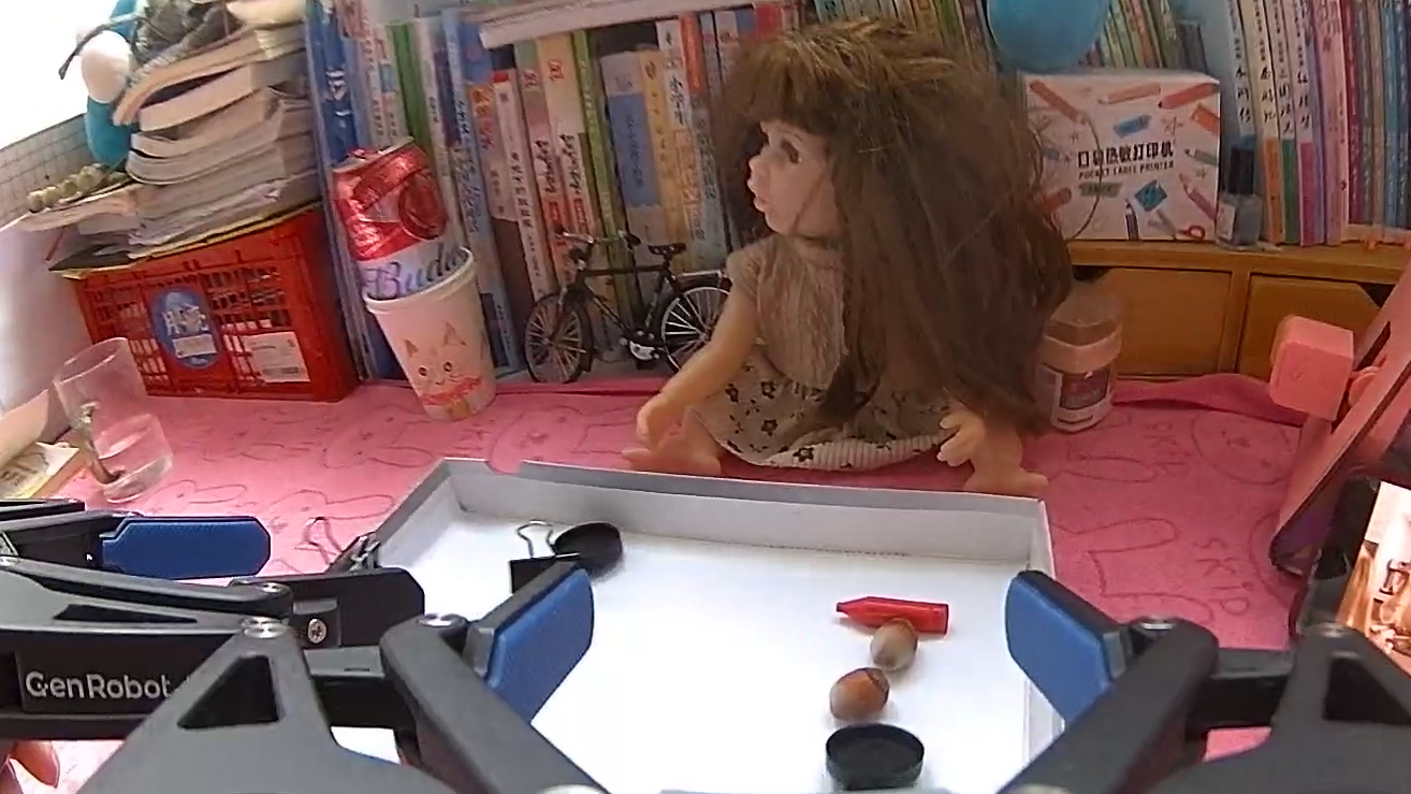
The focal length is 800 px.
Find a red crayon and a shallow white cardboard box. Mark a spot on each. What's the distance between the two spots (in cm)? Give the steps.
Red crayon: pixel (926, 619), depth: about 30.8 cm
Shallow white cardboard box: pixel (723, 643), depth: about 31.5 cm
Difference in the image plane: about 8.3 cm
Depth difference = 31.5 - 30.8 = 0.7 cm
Straight-line distance = sqrt(difference in the image plane^2 + depth difference^2) = sqrt(8.3^2 + 0.7^2) = 8.3 cm
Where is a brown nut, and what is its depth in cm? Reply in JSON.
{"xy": [860, 692], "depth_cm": 27.1}
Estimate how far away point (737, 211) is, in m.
0.448
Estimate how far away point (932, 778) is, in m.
0.250
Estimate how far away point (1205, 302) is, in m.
0.437
